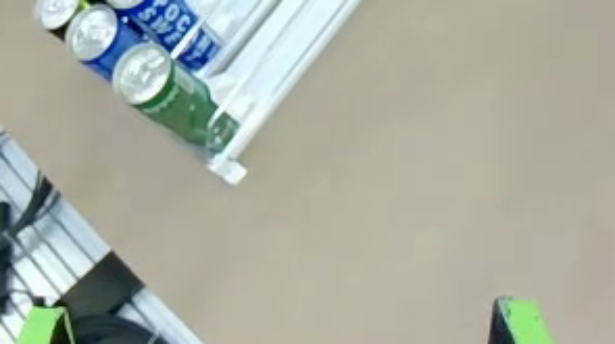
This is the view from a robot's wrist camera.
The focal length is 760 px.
the green can at x=153, y=82 grasp width	1.9 inches
